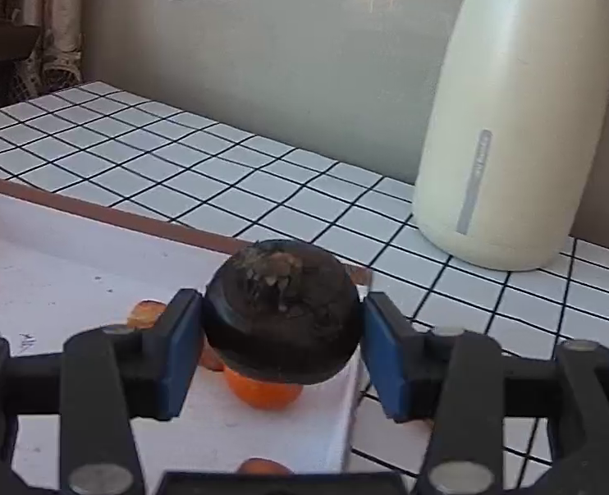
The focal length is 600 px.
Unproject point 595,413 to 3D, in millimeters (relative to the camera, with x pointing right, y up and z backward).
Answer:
(38, -23, -72)

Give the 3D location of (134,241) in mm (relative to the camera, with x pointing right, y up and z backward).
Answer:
(-103, 2, -362)

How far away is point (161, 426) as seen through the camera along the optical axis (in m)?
0.281

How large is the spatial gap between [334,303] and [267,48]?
0.540m

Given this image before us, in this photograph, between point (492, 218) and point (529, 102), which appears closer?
point (529, 102)

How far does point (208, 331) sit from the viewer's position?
5.56 inches

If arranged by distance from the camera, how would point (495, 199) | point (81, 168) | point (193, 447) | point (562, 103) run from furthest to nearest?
point (81, 168) → point (495, 199) → point (562, 103) → point (193, 447)

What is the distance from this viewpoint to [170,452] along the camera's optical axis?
0.269m

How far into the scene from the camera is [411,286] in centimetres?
42.6

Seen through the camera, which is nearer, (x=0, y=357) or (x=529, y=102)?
(x=0, y=357)

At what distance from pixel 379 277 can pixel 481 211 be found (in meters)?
0.088

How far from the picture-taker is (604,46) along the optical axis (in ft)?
1.240

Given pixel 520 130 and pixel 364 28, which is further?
pixel 364 28

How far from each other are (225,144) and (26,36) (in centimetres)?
30.8

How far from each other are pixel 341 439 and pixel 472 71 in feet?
0.901

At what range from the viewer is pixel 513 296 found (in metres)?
0.426

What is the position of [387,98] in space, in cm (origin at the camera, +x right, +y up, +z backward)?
(8.3, 14.6, -58.9)

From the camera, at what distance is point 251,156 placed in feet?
1.902

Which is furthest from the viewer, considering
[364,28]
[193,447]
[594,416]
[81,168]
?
[364,28]

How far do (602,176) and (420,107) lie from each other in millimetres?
189

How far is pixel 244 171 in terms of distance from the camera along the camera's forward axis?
54.8cm

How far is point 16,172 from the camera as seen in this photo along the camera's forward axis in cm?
47.6

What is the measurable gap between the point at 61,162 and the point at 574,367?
50.0cm
